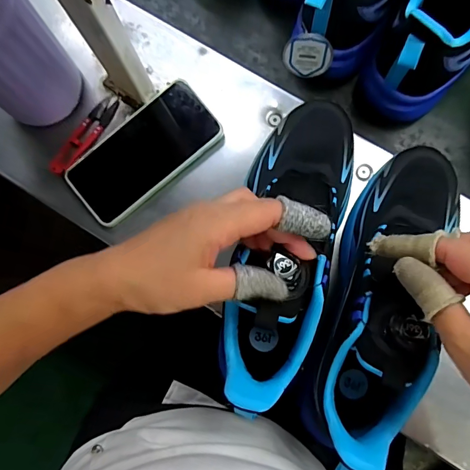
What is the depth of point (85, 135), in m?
0.407
